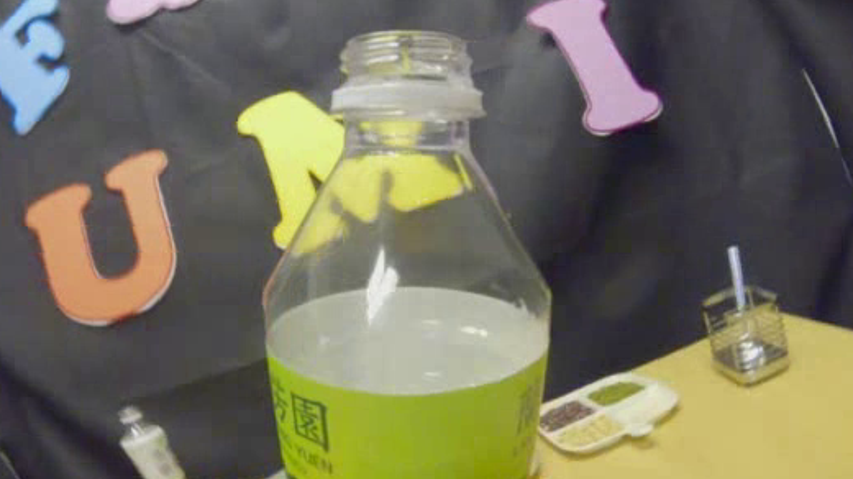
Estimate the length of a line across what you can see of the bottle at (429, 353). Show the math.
True span: about 5.7 cm
Edge pixels: (268, 353), (545, 353)
Span in the image = 545 - 268 = 277 px
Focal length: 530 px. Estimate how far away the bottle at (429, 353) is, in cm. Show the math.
Distance = focal length * true span / span in the image = 530 * 5.7 / 277 = 10.9 cm
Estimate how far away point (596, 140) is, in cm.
82.0
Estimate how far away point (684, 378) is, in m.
0.62
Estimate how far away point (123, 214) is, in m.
0.84
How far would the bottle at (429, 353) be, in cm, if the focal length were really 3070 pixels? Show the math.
Distance = focal length * true span / span in the image = 3070 * 5.7 / 277 = 63.2 cm
